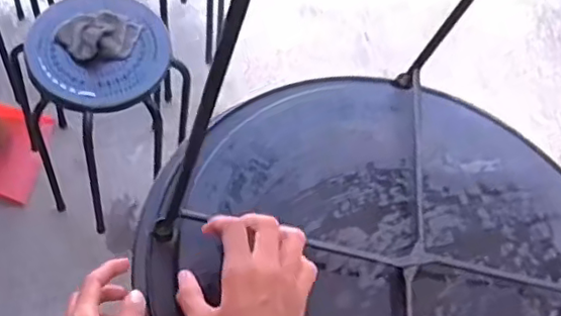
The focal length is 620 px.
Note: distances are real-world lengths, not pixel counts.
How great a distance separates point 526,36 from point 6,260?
1609mm

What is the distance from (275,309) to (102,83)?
0.83 metres

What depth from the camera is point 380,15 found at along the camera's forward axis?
6.766 ft

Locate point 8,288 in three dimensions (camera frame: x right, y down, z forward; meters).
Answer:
(-0.634, 0.302, 1.337)

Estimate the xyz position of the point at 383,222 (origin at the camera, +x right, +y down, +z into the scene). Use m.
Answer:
(0.093, 0.064, 0.617)

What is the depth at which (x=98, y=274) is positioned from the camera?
493mm

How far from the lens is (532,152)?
71.2cm

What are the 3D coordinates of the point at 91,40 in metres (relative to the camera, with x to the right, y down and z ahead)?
(-0.365, -0.225, 1.175)

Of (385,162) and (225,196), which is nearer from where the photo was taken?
(225,196)

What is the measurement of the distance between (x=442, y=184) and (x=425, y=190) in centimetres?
1.8

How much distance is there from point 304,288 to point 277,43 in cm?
150.0

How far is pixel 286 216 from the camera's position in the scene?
23.42 inches

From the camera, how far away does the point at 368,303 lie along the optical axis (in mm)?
570

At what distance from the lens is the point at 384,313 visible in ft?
1.87

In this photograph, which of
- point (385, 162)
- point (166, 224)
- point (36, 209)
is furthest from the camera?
point (36, 209)

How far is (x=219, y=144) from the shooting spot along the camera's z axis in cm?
62.2

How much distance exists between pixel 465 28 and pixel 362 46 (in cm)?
28.1

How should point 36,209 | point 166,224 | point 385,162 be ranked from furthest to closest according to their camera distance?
point 36,209, point 385,162, point 166,224

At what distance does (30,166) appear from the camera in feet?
5.00

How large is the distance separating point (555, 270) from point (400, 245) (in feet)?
0.48

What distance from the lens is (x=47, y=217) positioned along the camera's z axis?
1.49m

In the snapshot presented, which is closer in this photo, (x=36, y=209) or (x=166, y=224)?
(x=166, y=224)
